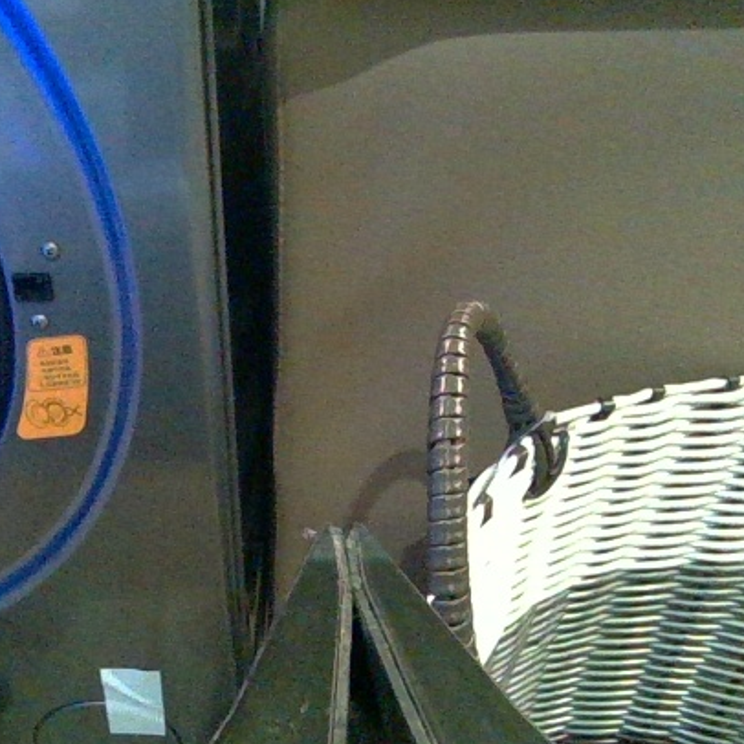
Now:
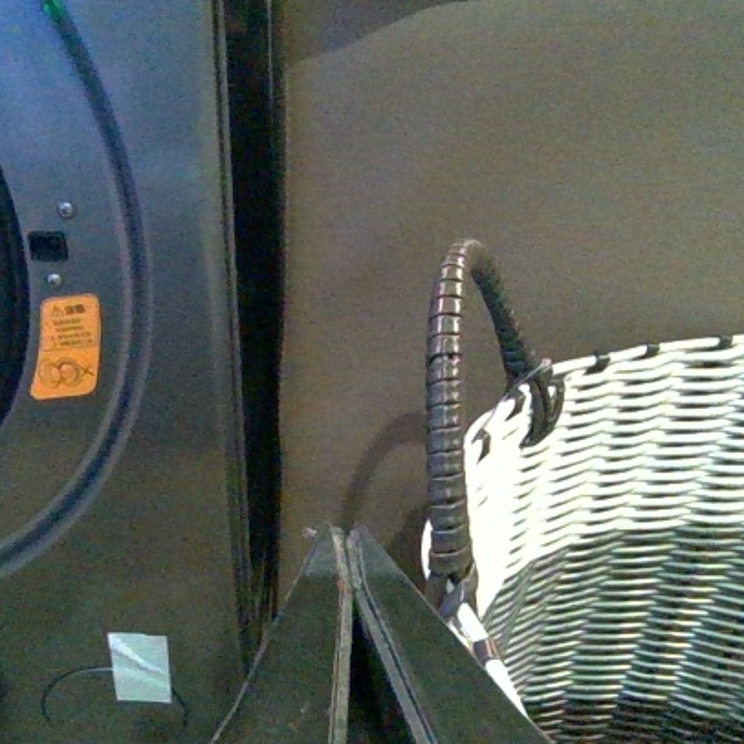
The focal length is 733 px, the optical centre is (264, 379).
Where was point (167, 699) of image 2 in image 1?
[161, 732]
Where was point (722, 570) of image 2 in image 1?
[726, 608]
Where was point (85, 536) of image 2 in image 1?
[75, 573]
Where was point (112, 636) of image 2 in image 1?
[105, 672]
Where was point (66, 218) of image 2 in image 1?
[52, 260]
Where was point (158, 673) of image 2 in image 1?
[152, 707]
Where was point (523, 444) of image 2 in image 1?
[525, 496]
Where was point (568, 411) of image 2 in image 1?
[572, 458]
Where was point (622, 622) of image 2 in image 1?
[624, 658]
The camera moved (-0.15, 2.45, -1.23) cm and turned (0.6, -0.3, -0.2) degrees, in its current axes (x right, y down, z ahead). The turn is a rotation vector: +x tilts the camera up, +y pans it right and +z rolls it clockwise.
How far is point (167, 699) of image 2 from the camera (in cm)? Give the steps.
In image 1: (161, 732)
Lens distortion: small
Without the rotation = (161, 732) rotated by (-0.6, 0.3, 0.2) degrees = (163, 741)
Disparity in y = 741 - 699 = 42 px
Pixels from centre = 741 - 379 = 362 px
Depth = (focal length × move down - pixels from centre × move ahead) / disparity = (733 × 2.45 - 362 × (-1.23)) / 42 = (1795.85 - (-445.26)) / 42 = 2241.11 / 42 = 53.4 cm
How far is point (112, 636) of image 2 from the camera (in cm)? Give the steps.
In image 1: (105, 672)
Lens distortion: small
Without the rotation = (105, 672) rotated by (-0.6, 0.3, 0.2) degrees = (107, 680)
Disparity in y = 680 - 636 = 44 px
Pixels from centre = 680 - 379 = 301 px
Depth = (focal length × move down - pixels from centre × move ahead) / disparity = (733 × 2.45 - 301 × (-1.23)) / 44 = (1795.85 - (-370.23)) / 44 = 2166.08 / 44 = 49.2 cm
